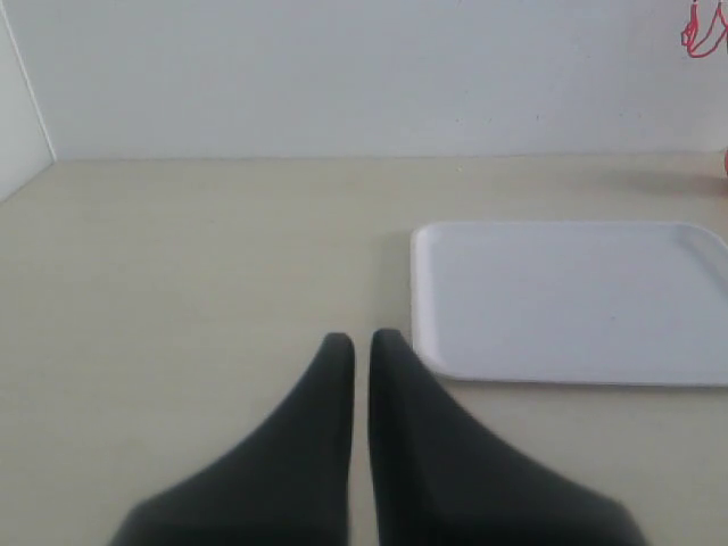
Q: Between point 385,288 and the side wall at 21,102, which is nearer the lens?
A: Point 385,288 is in front.
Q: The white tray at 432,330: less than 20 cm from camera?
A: no
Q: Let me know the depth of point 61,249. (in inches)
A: 20.9 in, roughly.
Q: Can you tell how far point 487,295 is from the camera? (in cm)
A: I'd say 44.1 cm.
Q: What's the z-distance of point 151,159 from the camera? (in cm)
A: Roughly 71.7 cm from the viewpoint.
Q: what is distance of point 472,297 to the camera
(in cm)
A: Its depth is about 43.9 cm.
